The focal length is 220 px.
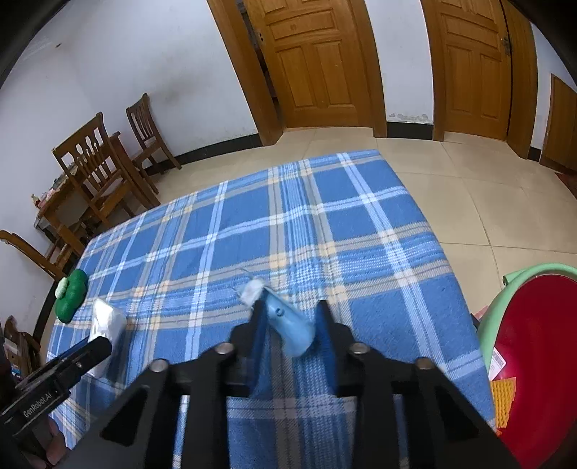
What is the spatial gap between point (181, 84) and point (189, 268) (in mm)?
1964

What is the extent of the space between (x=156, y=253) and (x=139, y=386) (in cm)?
20.5

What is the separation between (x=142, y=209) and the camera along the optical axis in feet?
5.526

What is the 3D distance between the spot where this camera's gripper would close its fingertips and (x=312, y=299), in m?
0.018

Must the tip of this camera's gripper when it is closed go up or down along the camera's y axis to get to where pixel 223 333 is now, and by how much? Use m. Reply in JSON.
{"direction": "down", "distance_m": 0.020}

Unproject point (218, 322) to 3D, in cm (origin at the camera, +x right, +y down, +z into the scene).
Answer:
(-5.1, 5.1, 14.7)

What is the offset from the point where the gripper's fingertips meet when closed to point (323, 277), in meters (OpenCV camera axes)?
(0.022, -0.018, 0.019)

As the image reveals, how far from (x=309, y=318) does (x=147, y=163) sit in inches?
108.49

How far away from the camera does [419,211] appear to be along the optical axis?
0.533ft

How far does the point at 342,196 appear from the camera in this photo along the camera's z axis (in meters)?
0.197

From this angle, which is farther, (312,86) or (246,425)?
(312,86)

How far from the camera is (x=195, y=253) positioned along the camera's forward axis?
0.202 metres

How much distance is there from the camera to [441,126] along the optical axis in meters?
1.124

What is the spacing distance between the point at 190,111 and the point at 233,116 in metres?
0.435

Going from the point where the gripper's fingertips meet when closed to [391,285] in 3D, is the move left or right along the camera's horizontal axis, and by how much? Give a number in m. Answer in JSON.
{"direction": "right", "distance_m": 0.064}

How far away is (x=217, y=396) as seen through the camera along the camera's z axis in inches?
2.11

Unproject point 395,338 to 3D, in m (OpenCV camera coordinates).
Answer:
(0.061, 0.050, 0.109)

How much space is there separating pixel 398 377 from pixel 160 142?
92.14 inches

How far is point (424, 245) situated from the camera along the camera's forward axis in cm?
14.0

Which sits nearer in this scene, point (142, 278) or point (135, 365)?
point (135, 365)

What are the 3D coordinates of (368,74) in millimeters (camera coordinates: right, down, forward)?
(508, -1131, 1021)

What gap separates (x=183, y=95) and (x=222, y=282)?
2.009m

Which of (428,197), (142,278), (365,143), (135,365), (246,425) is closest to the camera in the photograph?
(246,425)

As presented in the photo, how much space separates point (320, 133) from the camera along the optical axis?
160.0 cm

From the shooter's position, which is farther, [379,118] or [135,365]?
[379,118]

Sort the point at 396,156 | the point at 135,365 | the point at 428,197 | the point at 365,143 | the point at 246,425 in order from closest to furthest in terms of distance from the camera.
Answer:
the point at 246,425 → the point at 135,365 → the point at 428,197 → the point at 396,156 → the point at 365,143

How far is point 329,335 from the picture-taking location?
88 millimetres
